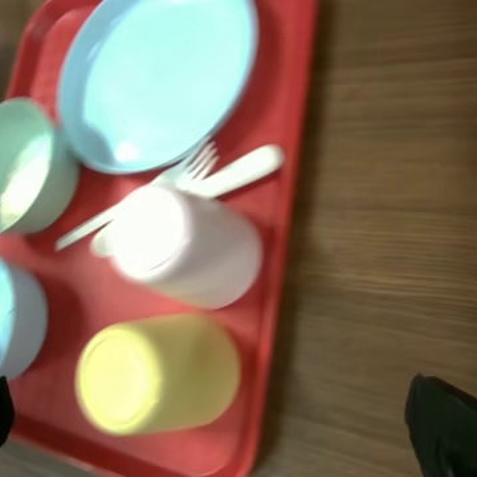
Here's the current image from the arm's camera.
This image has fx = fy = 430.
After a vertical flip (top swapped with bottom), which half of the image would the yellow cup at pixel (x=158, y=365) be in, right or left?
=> Left
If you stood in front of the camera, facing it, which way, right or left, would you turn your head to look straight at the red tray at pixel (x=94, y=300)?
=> Right
